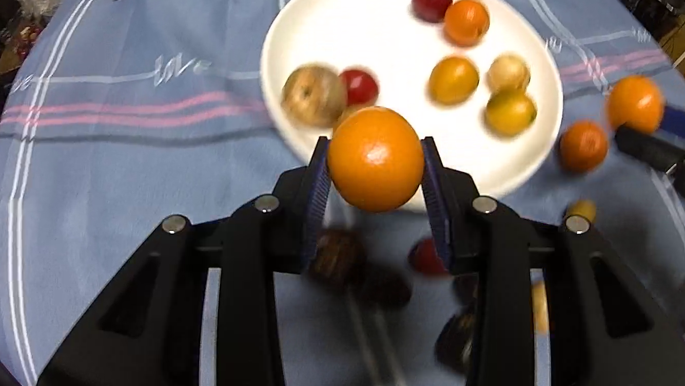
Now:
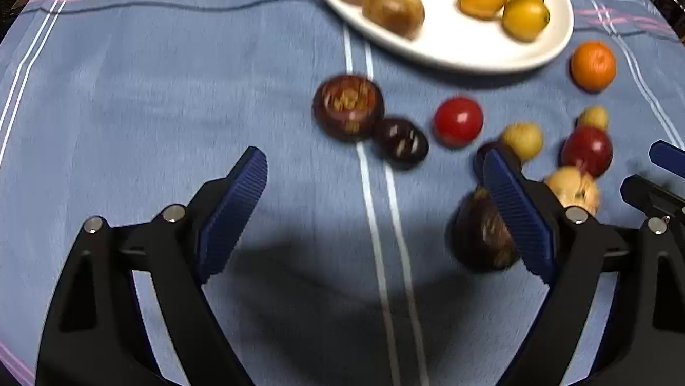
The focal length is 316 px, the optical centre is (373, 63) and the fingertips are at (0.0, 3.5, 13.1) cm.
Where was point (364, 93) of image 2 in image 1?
[344, 245]
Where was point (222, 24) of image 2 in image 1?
[191, 162]
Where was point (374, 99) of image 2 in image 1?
[355, 250]
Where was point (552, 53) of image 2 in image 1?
[542, 156]
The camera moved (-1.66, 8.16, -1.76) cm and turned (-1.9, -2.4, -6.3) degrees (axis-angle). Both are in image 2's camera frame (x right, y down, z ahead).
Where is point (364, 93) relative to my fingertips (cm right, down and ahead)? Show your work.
In image 1: (344, 245)
Lens distortion: too large to triangulate
Depth ≈ 18.0 cm
Right of the camera = (x − centre x) × depth ÷ focal length = (364 − 373) × 18.0 ÷ 316 = -0.5 cm
Down from the camera = (y − centre y) × depth ÷ focal length = (93 − 63) × 18.0 ÷ 316 = 1.7 cm
From the fingertips = (right, down, depth) − fingertips = (-0.5, 1.7, 18.0) − (0.0, 3.5, 13.1) = (-0.5, -1.8, 4.9) cm
If I closed now, would that point be between the fingertips? no
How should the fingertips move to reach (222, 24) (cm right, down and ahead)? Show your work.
In image 1: (191, 162)
Lens distortion: too large to triangulate
Depth ≈ 22.0 cm
Right of the camera ≈ -11.5 cm
Down from the camera ≈ -3.0 cm
From the fingertips = (right, down, depth) − fingertips = (-11.5, -3.0, 22.0) − (0.0, 3.5, 13.1) = (-11.5, -6.5, 8.9) cm
If I closed now, would that point be between the fingertips? no
